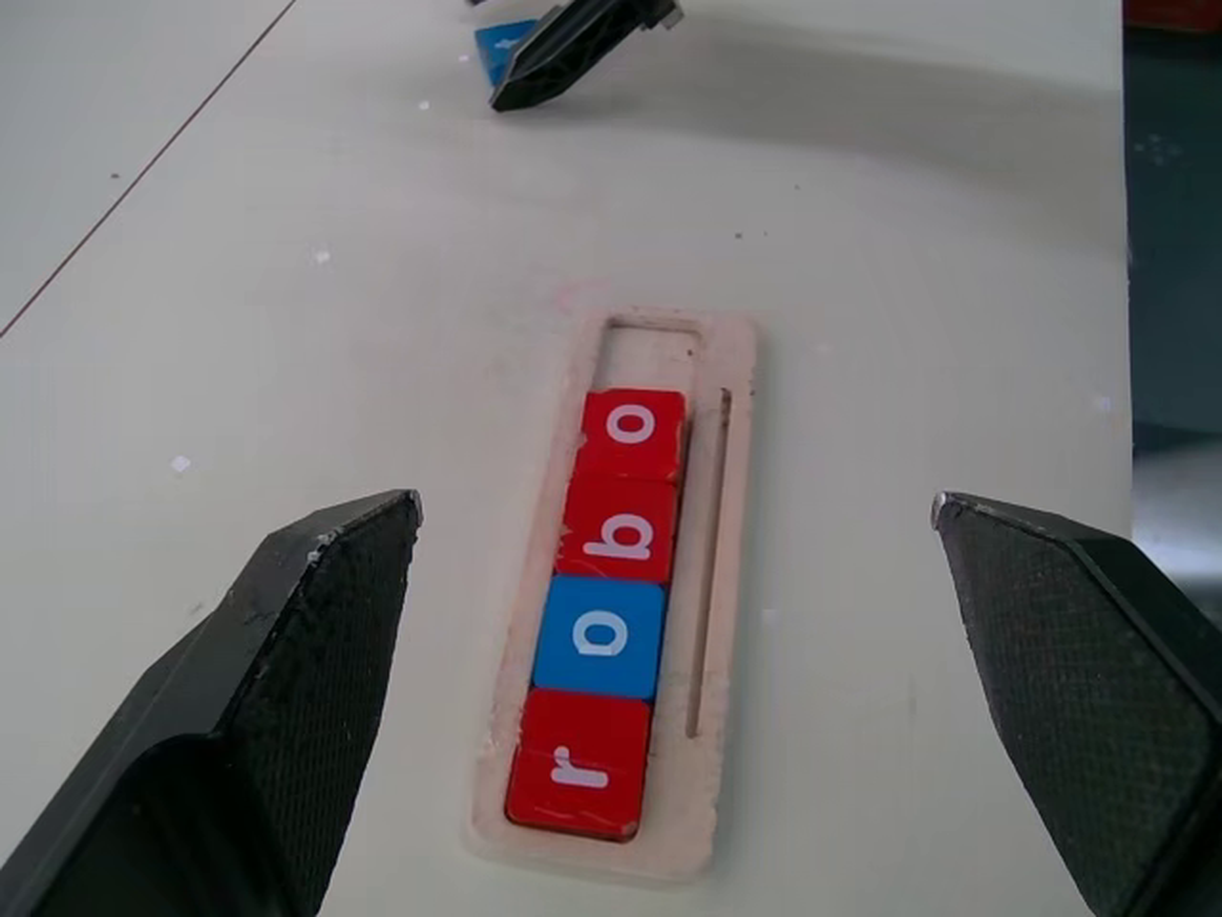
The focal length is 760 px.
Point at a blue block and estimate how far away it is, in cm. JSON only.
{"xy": [600, 635], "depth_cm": 19.6}
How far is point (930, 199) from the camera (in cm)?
28.2
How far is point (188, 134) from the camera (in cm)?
32.1
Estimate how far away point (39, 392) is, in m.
0.256
